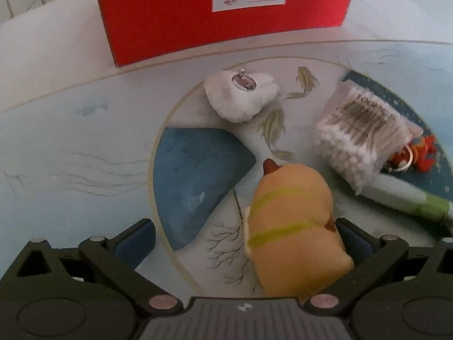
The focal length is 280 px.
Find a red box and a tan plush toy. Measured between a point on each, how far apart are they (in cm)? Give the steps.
Red box: pixel (162, 2), depth ≈ 20.3 cm
Tan plush toy: pixel (294, 247), depth ≈ 10.2 cm
Offset in the image plane ≈ 19.0 cm
Depth offset = 20.3 − 10.2 = 10.1 cm
Straight-line distance = √(offset in the image plane² + depth offset²) = √(19.0² + 10.1²) = 21.5 cm
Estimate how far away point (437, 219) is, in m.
0.150
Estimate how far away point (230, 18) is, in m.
0.247
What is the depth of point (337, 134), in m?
0.156
